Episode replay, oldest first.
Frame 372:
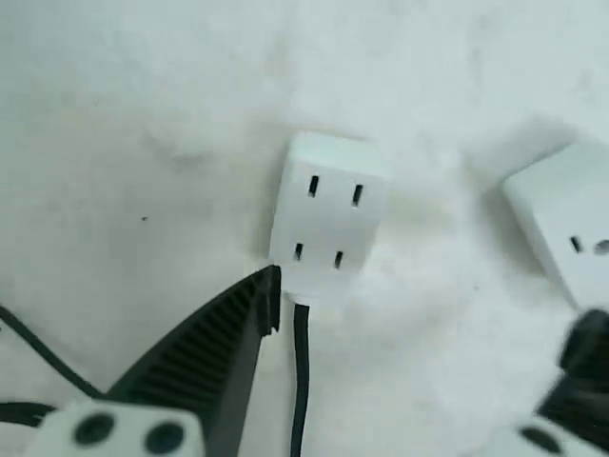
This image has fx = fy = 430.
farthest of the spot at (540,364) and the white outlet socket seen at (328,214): spot at (540,364)
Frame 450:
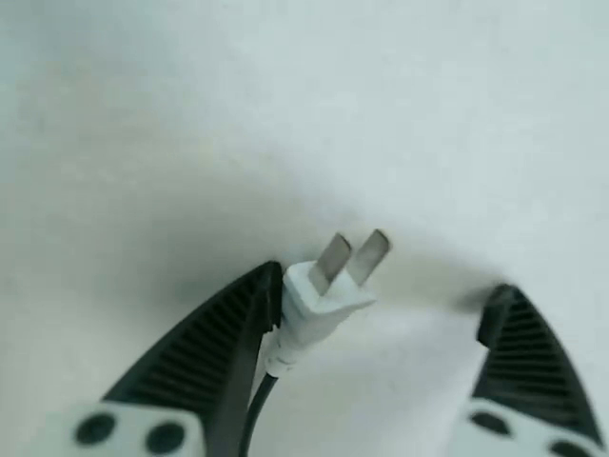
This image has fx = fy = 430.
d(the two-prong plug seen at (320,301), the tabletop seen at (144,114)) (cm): 7
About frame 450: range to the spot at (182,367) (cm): 9
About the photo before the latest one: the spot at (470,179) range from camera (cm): 14
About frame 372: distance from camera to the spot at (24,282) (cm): 18
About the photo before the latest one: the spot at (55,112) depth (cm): 15
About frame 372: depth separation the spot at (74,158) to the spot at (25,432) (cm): 6
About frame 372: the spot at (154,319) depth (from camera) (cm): 18
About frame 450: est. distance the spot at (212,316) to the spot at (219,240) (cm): 3
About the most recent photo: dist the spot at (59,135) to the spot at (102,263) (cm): 4
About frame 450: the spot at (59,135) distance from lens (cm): 11
